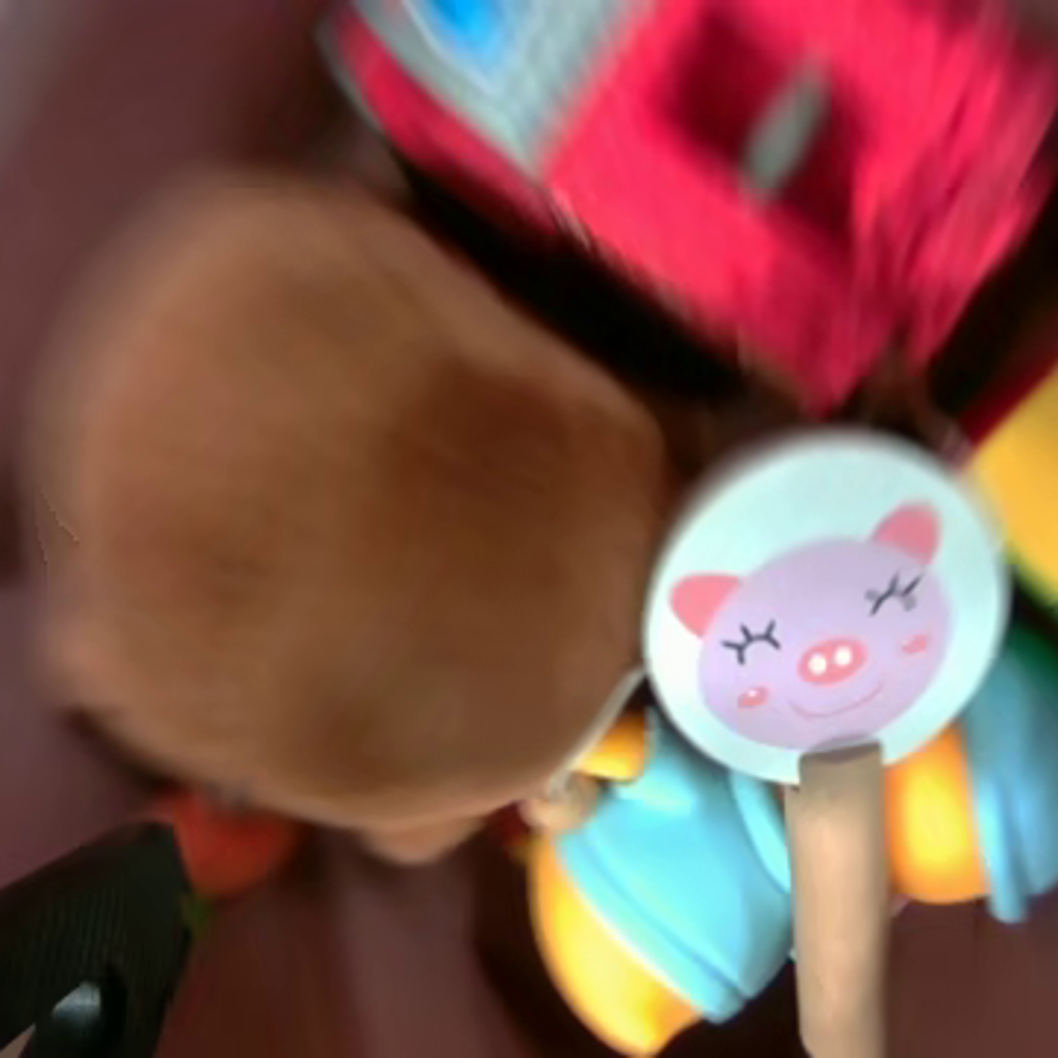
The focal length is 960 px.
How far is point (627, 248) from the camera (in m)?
0.110
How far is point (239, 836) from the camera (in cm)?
16.6
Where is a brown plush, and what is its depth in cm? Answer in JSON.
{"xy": [354, 474], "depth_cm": 10.9}
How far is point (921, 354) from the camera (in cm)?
11.5
